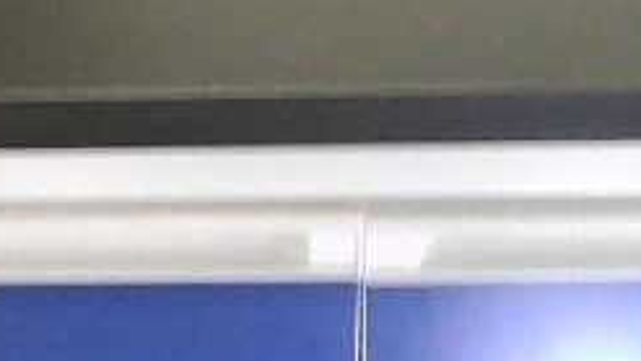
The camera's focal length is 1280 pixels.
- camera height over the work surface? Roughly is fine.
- 224 mm.
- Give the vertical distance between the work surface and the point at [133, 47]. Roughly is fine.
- 0 mm.
